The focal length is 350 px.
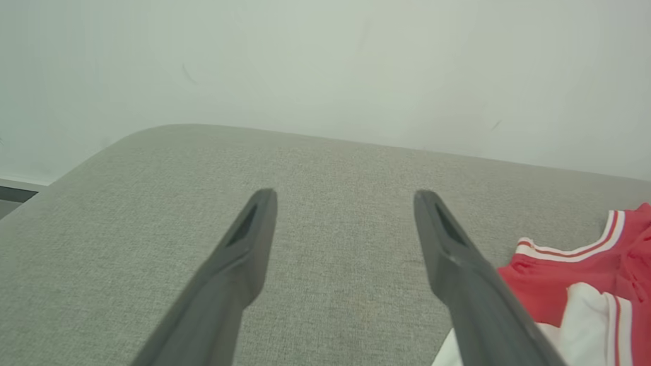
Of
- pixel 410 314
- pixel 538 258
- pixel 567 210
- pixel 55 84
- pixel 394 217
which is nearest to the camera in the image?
pixel 410 314

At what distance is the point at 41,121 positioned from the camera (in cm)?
71.3

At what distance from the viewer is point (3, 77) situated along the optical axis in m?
0.670

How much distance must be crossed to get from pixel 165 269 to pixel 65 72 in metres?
0.626

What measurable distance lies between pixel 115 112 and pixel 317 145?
1.595 feet

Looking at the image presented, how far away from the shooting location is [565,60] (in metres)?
0.555

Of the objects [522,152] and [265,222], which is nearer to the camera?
[265,222]

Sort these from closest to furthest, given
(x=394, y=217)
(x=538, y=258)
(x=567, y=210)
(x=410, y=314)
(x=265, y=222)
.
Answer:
(x=265, y=222) < (x=410, y=314) < (x=538, y=258) < (x=394, y=217) < (x=567, y=210)

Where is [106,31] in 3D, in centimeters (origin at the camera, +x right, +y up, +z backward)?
(-39.7, 27.5, -60.5)

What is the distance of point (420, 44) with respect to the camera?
56.6 centimetres

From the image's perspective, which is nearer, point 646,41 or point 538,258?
point 538,258

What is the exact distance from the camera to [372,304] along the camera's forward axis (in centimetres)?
23.5

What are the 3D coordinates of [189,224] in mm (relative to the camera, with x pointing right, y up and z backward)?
(-114, -34, -293)

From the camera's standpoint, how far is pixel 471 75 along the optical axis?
58.3cm

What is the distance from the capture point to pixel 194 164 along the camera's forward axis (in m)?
0.385

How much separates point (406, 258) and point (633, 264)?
0.550 ft

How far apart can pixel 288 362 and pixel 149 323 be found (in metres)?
0.090

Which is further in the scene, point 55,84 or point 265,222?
point 55,84

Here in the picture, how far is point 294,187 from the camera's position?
34.7cm

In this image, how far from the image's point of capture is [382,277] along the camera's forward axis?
253 mm

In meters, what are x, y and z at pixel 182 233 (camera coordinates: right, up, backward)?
(-0.117, -0.041, -0.284)

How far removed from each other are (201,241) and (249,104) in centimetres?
42.2

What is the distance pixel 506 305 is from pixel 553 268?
0.236 meters
